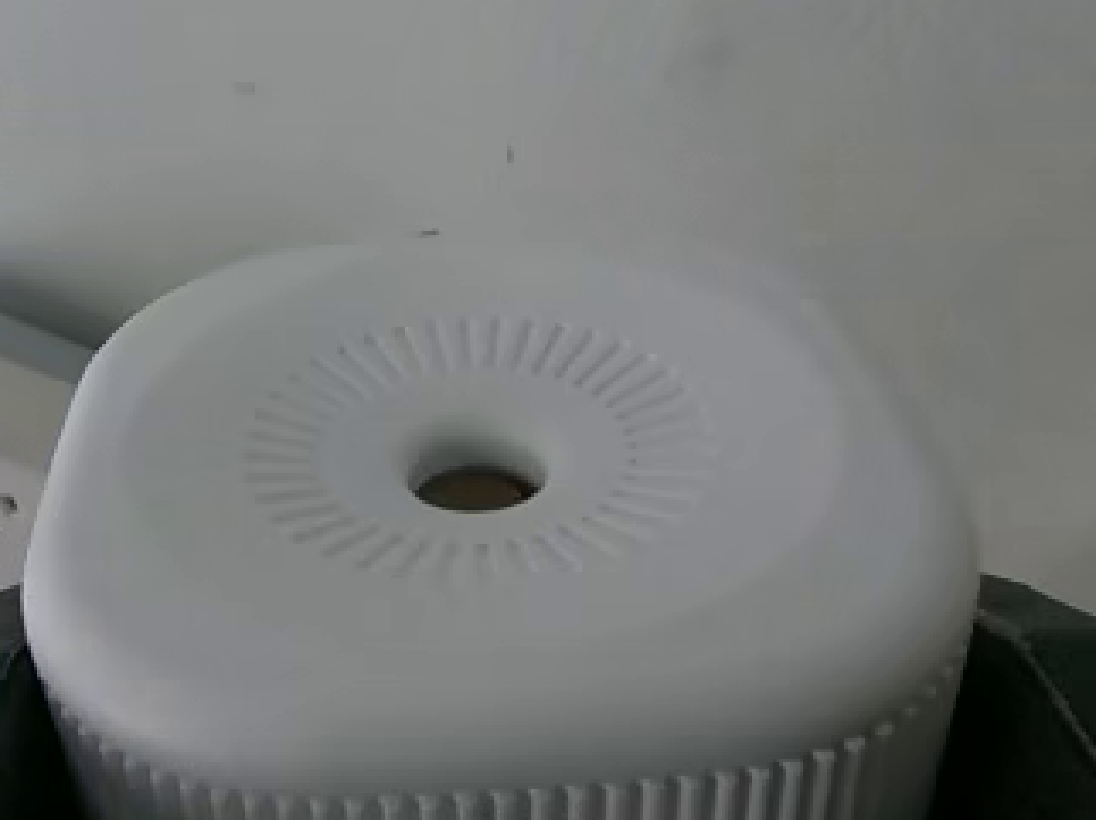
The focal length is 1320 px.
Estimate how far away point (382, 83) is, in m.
0.20
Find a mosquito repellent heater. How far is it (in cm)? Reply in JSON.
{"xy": [495, 600], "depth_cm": 7.1}
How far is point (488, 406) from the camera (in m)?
0.09
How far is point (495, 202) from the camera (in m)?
0.21
